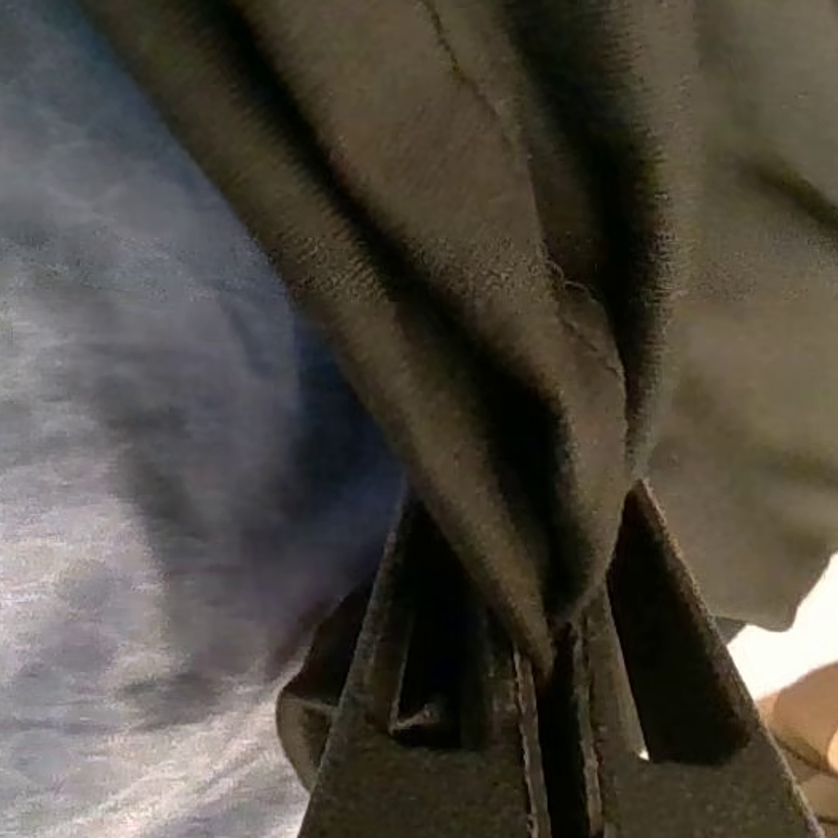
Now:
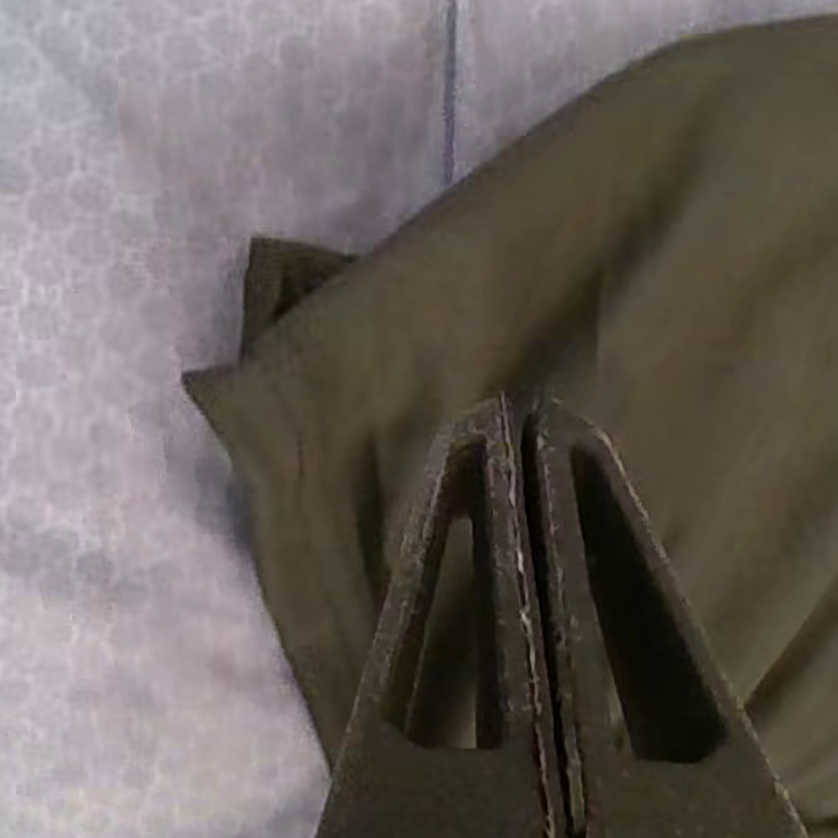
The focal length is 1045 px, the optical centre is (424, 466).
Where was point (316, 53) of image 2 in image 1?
out of view
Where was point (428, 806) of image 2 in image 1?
on the gripper
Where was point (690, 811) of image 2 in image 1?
on the gripper
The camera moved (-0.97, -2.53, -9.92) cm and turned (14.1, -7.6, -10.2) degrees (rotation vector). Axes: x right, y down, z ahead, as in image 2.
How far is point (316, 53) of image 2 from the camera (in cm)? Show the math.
Match in image 1: out of view, so can't triangulate
Depth: about 18.8 cm
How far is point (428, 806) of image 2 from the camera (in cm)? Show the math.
Match in image 1: it moves with the camera, so can't triangulate
Depth: about 8.0 cm
